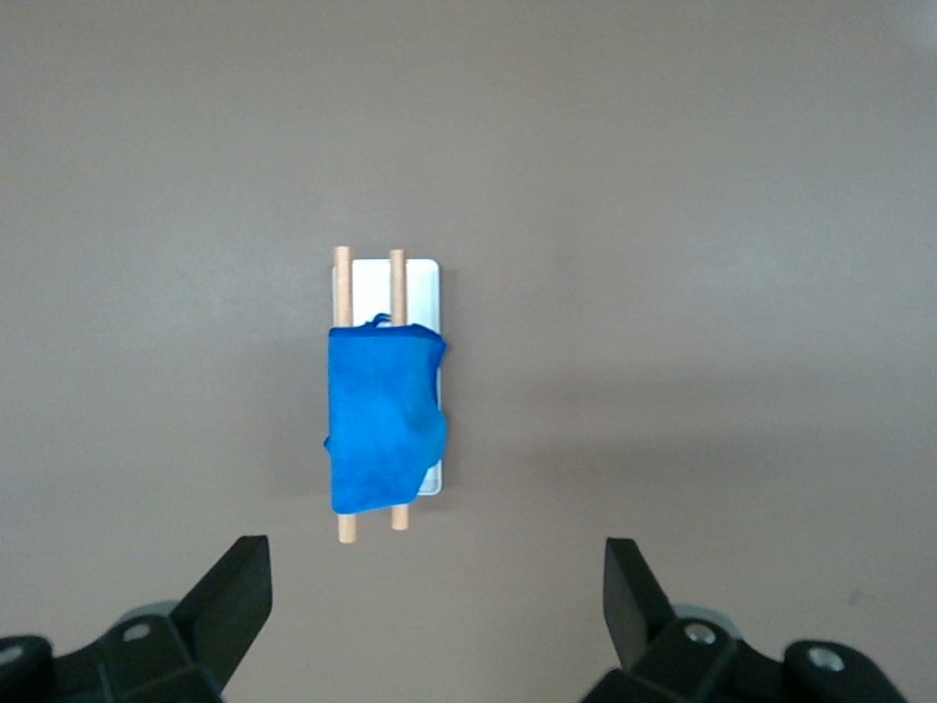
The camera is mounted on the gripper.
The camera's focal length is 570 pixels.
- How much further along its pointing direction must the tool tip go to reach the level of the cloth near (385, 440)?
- 30.2 cm.
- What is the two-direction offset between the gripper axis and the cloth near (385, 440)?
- Left: 6.2 cm, down: 3.2 cm.
